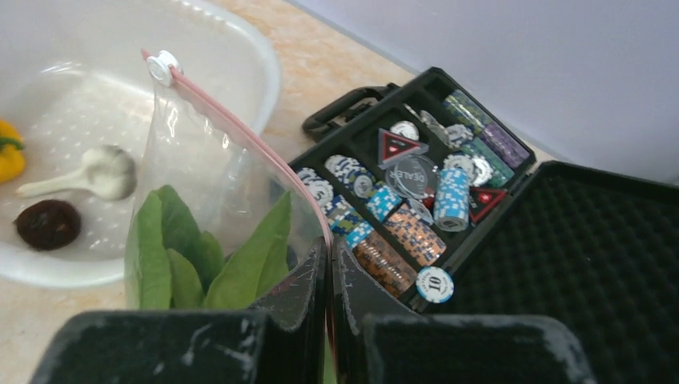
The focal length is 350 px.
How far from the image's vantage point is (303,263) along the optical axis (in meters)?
0.109

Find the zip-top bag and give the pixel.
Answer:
(200, 176)

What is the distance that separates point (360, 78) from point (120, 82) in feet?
1.118

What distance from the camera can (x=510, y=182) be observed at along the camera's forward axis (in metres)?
0.459

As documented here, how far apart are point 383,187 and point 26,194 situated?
0.367 meters

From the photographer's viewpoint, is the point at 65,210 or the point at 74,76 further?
the point at 74,76

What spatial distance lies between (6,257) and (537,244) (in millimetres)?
485

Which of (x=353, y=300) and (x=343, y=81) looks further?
(x=343, y=81)

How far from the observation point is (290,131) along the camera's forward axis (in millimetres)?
481

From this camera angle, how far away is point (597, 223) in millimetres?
410

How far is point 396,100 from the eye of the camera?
48.1 centimetres

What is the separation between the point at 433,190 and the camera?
0.417 metres

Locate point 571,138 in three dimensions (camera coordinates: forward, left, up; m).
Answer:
(0.579, -0.391, 0.094)

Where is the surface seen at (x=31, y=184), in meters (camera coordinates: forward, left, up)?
(0.343, 0.309, 0.010)

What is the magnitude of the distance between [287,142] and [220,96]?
4.02 inches

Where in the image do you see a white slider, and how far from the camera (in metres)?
[162,66], 0.158 metres

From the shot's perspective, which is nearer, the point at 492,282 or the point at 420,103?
the point at 492,282

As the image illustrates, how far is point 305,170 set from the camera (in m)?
0.401

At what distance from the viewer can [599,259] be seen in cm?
37.4
